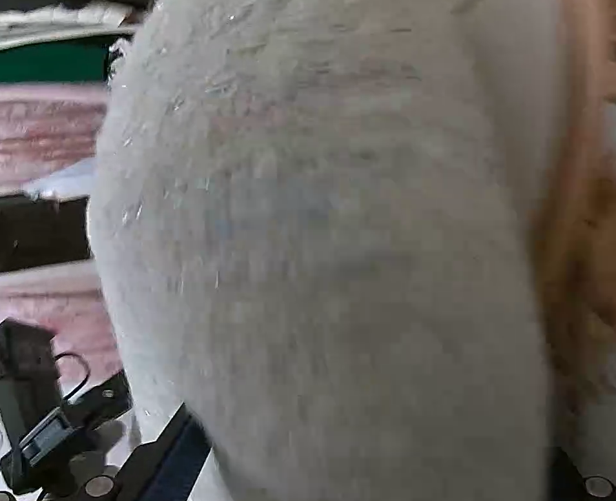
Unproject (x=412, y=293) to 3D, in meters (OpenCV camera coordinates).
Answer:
(0.017, 0.007, 0.064)

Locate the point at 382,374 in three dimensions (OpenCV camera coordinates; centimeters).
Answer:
(1.3, 2.2, 6.6)

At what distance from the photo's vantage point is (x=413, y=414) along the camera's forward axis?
0.06 m

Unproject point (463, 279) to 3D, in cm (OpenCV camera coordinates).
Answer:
(2.6, 0.4, 6.2)

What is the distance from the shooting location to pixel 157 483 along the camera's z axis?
7.7 centimetres

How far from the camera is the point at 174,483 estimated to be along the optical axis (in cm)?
8.5

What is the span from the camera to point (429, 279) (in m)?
0.06

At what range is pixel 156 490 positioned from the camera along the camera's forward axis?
0.249 feet

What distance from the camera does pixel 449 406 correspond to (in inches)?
2.42

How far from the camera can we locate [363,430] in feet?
0.22

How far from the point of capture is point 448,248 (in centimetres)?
6.2

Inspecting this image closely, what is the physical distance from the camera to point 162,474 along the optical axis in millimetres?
80
